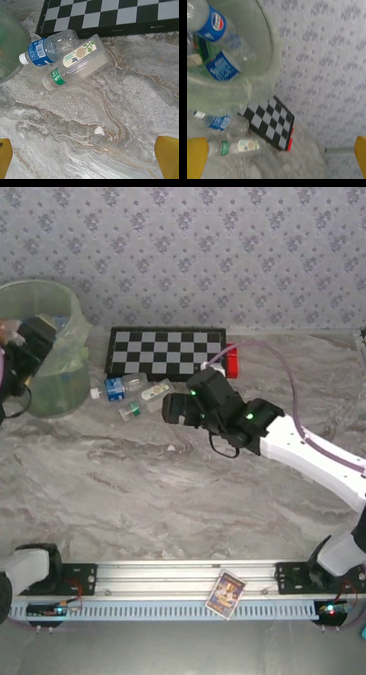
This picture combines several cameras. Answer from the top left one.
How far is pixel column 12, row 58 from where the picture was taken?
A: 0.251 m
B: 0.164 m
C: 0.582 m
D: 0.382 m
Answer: D
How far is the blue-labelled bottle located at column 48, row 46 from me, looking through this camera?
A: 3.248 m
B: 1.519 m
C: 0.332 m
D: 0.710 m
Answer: C
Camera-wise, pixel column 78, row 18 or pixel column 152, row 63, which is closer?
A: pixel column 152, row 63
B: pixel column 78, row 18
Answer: A
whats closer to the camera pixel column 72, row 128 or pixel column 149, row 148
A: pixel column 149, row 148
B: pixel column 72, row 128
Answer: A
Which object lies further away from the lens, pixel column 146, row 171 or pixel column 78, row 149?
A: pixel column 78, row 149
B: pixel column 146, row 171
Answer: A
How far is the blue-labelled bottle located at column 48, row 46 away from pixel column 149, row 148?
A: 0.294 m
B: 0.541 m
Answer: A
